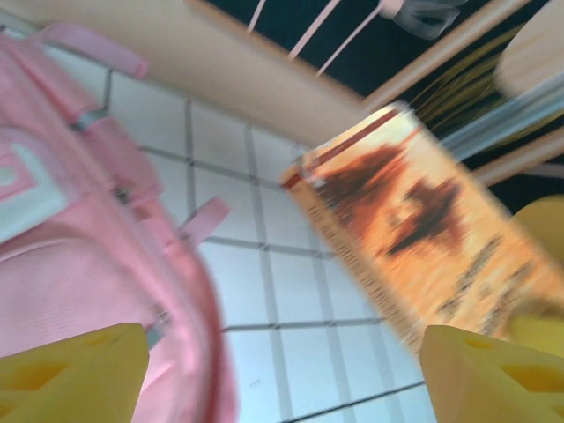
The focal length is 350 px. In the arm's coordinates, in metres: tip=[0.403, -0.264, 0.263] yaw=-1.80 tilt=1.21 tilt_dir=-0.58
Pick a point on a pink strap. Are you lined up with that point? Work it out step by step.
Pink strap: pixel (71, 35)
Going straight down, the gripper lands at: (50, 411)
Gap right in the image: about -0.107 m (as if seen from straight overhead; perspective puts the point's pixel right of the landing spot)
Gap up in the image: about 0.357 m
Image right, in the arm's axes = (cos(yaw), sin(yaw)) = (cos(-1.80), sin(-1.80)) = (-0.227, -0.974)
Image up, in the arm's axes = (-sin(yaw), cos(yaw)) = (0.974, -0.227)
Move = gap right * image right + gap up * image up = -0.107 * (-0.227, -0.974) + 0.357 * (0.974, -0.227) = (0.372, 0.023) m
Goal = tip + move = (0.403, -0.264) + (0.372, 0.023) = (0.775, -0.241) m
Length of the move = sqrt(0.372^2 + 0.023^2) = 0.373 m
Lined up (within 0.02 m)? 0.373 >= 0.02, so no
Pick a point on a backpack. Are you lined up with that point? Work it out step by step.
Backpack: pixel (94, 257)
Going straight down, the gripper lands at: (50, 411)
Gap right in the image: about -0.023 m (as if seen from straight overhead; perspective puts the point's pixel right of the landing spot)
Gap up in the image: about 0.080 m
Image right, in the arm's axes = (cos(yaw), sin(yaw)) = (cos(-1.80), sin(-1.80)) = (-0.227, -0.974)
Image up, in the arm's axes = (-sin(yaw), cos(yaw)) = (0.974, -0.227)
Move = gap right * image right + gap up * image up = -0.023 * (-0.227, -0.974) + 0.080 * (0.974, -0.227) = (0.083, 0.004) m
Goal = tip + move = (0.403, -0.264) + (0.083, 0.004) = (0.486, -0.260) m
Length of the move = sqrt(0.083^2 + 0.004^2) = 0.083 m
Lined up (within 0.02 m)? 0.083 >= 0.02, so no
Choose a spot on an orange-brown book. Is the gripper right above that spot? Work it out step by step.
Orange-brown book: pixel (437, 255)
Going straight down, the gripper lands at: (50, 411)
Gap right in the image: about 0.111 m
Gap up in the image: about 0.065 m
Image right, in the arm's axes = (cos(yaw), sin(yaw)) = (cos(-1.80), sin(-1.80)) = (-0.227, -0.974)
Image up, in the arm's axes = (-sin(yaw), cos(yaw)) = (0.974, -0.227)
Move = gap right * image right + gap up * image up = 0.111 * (-0.227, -0.974) + 0.065 * (0.974, -0.227) = (0.038, -0.123) m
Goal = tip + move = (0.403, -0.264) + (0.038, -0.123) = (0.441, -0.387) m
Length of the move = sqrt(0.038^2 + (-0.123)^2) = 0.129 m
Lined up (within 0.02 m)? 0.129 >= 0.02, so no
